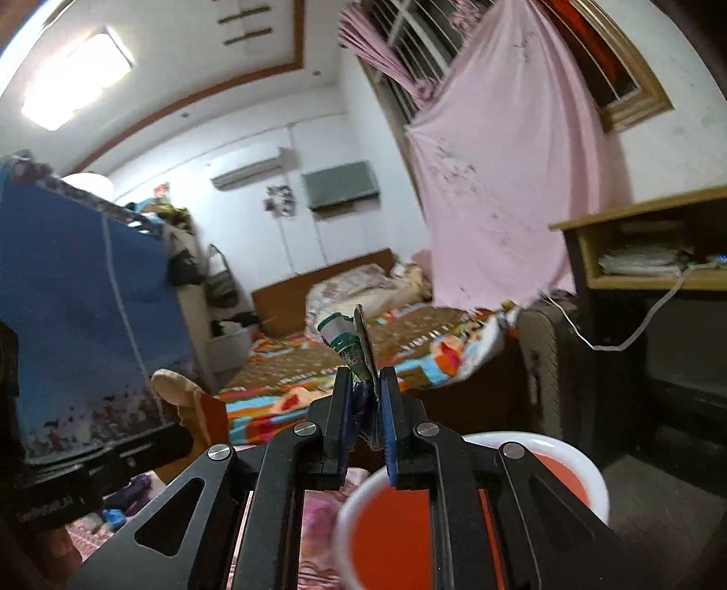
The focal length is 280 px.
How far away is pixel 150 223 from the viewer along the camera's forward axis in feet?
5.00

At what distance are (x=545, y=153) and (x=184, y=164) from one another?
10.835 ft

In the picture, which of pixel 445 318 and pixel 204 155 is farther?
pixel 204 155

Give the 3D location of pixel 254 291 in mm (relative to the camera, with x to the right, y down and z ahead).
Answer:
(-1010, -112, 2529)

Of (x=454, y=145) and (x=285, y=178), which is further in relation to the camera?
(x=285, y=178)

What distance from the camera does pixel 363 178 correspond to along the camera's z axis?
2616mm

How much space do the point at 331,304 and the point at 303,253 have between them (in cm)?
76.1

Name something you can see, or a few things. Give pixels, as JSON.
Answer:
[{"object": "crumpled green-and-white wrapper", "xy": [348, 341]}, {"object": "blue cabinet", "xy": [77, 313]}]

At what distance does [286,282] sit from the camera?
2554 millimetres

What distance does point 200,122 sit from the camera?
2.38 m

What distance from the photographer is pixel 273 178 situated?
257.5cm

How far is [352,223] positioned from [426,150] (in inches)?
50.62

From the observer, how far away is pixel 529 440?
0.26 metres

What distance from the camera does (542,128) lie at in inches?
26.47

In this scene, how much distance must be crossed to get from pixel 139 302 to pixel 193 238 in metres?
1.42

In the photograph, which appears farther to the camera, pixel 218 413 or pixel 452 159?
pixel 452 159

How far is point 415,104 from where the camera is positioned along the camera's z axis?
1455 millimetres

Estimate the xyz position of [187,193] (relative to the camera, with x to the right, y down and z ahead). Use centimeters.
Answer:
(-187.0, -118.3, 243.5)
